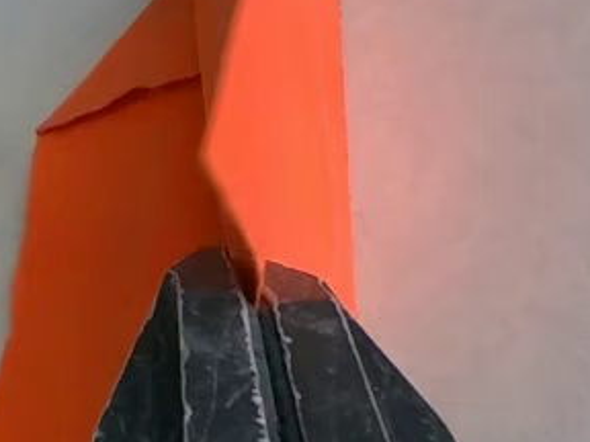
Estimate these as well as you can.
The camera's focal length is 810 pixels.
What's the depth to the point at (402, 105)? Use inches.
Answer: Around 5.6 in
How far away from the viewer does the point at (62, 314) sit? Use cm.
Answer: Around 14.3 cm
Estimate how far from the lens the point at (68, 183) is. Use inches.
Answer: Around 6.2 in
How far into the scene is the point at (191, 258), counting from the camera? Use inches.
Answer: Around 3.3 in
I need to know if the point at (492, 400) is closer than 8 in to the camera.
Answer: Yes
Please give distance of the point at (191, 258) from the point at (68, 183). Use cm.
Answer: Around 8.1 cm
